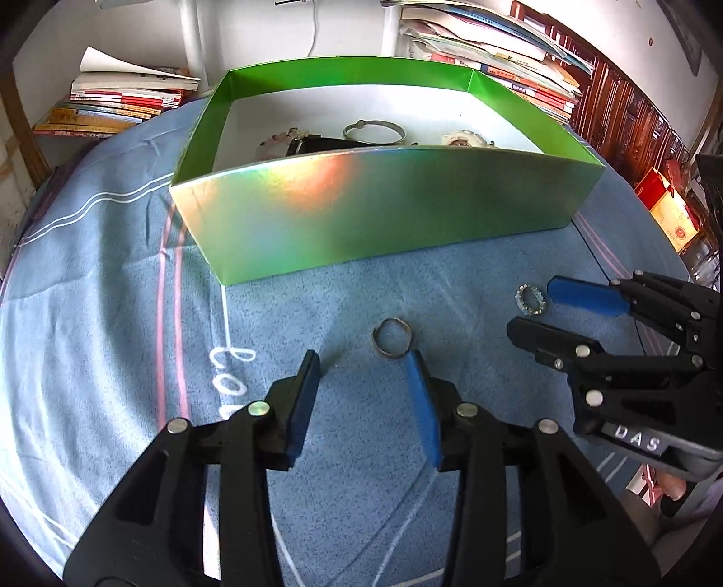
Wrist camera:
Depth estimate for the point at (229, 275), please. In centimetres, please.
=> 13.8 cm
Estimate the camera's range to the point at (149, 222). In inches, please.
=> 6.8 in
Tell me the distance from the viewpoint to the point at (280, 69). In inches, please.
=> 7.8 in
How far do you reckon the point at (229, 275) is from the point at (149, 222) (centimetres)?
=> 11.4 cm
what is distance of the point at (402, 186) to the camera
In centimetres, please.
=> 11.9 cm
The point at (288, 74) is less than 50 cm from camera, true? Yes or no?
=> Yes
